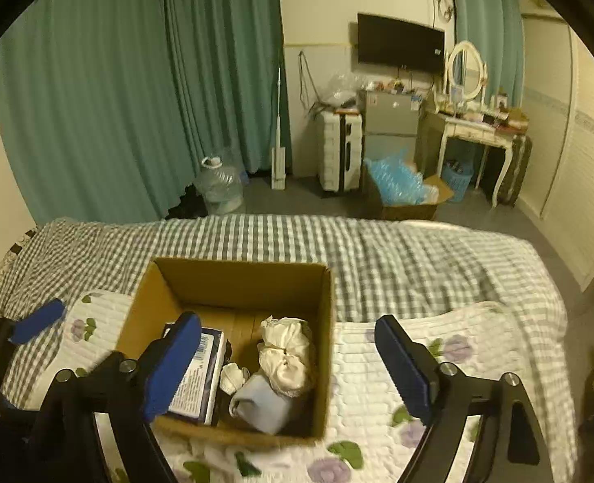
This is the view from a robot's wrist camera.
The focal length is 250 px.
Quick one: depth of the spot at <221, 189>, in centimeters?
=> About 151.0 centimeters
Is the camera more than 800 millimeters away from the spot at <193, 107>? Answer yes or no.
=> Yes
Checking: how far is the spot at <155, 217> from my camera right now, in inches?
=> About 60.1 inches
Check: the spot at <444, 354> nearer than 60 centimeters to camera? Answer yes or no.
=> Yes
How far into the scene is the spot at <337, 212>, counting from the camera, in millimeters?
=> About 1724 millimeters
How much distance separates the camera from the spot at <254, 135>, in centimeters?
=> About 197.6 centimeters
